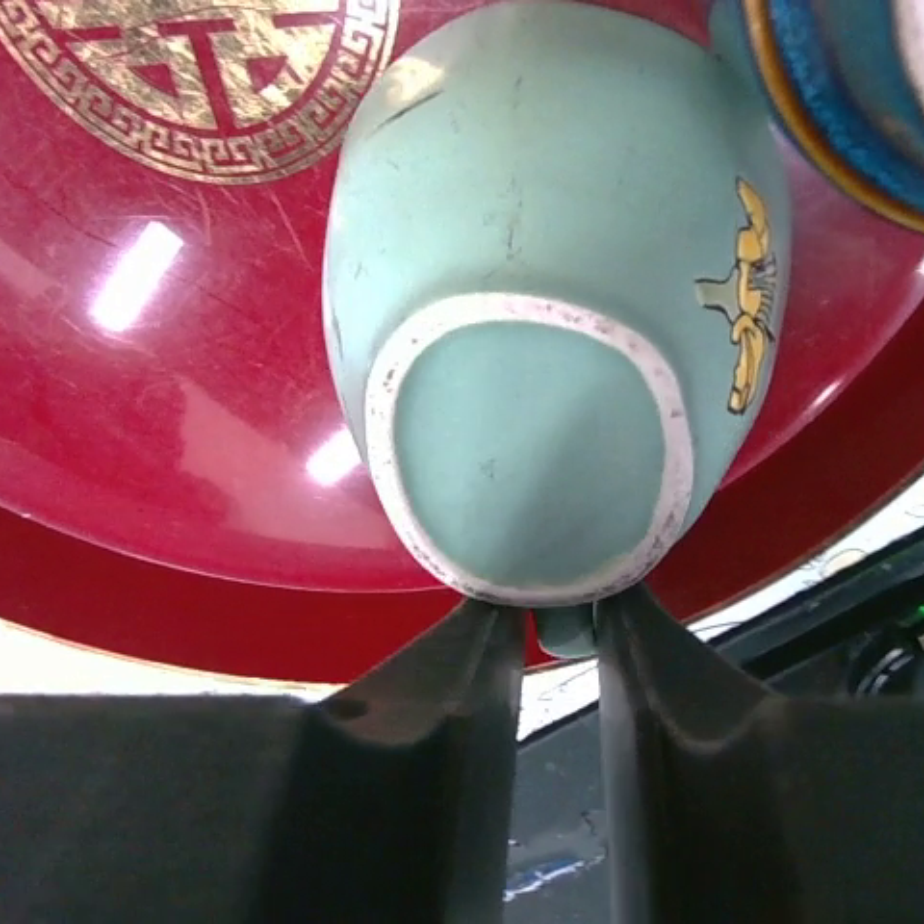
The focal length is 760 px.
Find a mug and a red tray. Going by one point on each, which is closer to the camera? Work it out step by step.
Mug: pixel (557, 251), depth ≈ 8.6 cm
Red tray: pixel (158, 428), depth ≈ 17.1 cm
Comparison: 8.6 < 17.1
Answer: mug
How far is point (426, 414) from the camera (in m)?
0.093
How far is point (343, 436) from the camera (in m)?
0.170
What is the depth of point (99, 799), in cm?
3.2
